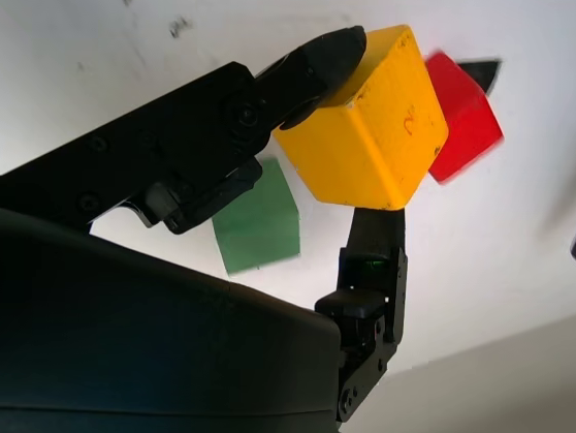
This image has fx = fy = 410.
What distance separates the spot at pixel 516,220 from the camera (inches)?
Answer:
16.8 in
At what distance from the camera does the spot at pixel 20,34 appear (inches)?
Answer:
6.8 in
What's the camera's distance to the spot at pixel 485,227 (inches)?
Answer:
16.4 in
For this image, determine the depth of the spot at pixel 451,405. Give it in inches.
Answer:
31.1 in
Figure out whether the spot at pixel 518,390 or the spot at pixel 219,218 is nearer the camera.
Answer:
the spot at pixel 219,218
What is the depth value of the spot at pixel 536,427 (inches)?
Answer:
31.8 in
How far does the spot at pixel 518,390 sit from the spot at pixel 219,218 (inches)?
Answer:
33.7 in
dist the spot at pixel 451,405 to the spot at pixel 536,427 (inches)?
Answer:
7.7 in
